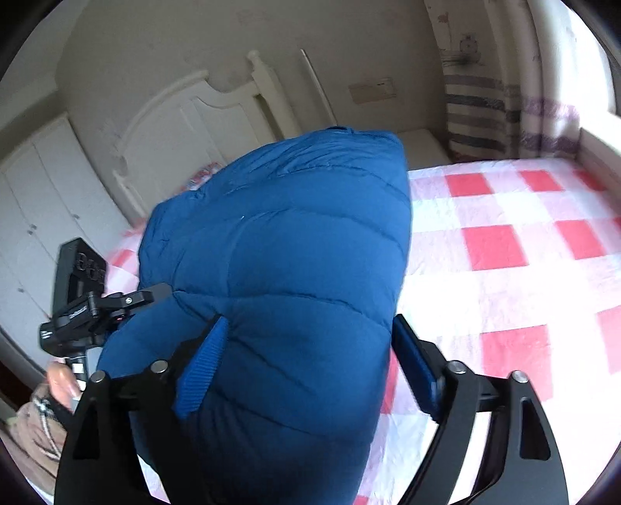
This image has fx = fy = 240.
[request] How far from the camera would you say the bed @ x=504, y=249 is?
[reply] 16.4 centimetres
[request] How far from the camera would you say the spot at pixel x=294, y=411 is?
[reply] 8.0 centimetres
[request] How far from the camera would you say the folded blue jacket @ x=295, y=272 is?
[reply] 11.7 centimetres
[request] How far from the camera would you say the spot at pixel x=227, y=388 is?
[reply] 9.0 centimetres
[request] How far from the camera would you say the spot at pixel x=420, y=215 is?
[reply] 23.9 centimetres
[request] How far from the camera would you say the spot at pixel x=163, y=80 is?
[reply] 83.2 centimetres
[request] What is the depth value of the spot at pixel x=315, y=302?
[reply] 10.6 centimetres
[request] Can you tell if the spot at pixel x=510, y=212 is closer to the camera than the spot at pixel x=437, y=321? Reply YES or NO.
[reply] NO
